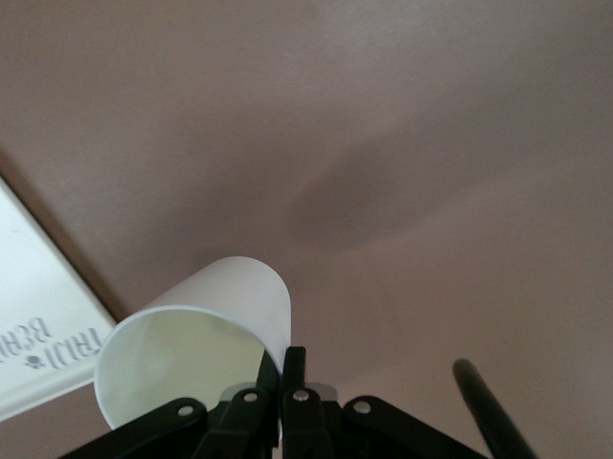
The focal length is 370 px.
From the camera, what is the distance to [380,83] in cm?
25.6

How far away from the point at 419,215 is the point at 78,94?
0.862 feet

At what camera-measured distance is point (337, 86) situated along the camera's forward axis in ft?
0.84

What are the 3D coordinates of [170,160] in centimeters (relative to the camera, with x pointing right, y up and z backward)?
(-10.1, 5.2, -27.2)

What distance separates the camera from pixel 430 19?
242 mm

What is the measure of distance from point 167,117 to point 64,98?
0.07 metres

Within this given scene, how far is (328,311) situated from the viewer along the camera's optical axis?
1.049 ft

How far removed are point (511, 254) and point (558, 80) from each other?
0.13 metres

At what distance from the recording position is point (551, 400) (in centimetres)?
35.8

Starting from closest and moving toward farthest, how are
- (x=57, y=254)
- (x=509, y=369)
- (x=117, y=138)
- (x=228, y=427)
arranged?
(x=228, y=427) → (x=117, y=138) → (x=57, y=254) → (x=509, y=369)

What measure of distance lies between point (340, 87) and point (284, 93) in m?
0.04

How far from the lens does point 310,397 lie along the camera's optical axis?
0.383 feet

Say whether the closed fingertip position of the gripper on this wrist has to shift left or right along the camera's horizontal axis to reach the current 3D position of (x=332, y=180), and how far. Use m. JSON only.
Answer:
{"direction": "right", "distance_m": 0.029}

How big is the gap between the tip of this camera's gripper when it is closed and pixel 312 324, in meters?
0.16

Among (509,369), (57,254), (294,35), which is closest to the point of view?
(294,35)

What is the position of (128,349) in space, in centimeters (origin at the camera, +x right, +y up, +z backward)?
(-7.8, -5.1, -15.9)

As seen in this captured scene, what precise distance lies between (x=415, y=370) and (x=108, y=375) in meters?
0.28

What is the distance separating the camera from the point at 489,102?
0.26m

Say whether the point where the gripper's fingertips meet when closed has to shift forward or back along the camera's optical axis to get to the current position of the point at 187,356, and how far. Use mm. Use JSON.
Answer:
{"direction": "forward", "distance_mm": 28}

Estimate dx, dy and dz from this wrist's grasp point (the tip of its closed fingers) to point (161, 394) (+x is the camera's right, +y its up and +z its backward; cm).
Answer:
(-5.7, -1.6, -0.6)

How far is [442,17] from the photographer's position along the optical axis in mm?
242

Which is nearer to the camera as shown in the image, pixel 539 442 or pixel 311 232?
pixel 311 232

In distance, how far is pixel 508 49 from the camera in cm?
24.9

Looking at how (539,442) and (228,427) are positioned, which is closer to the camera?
(228,427)

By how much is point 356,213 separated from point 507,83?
139 mm

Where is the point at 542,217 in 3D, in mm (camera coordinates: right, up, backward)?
(186, 11, -292)

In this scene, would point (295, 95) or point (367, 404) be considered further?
point (295, 95)
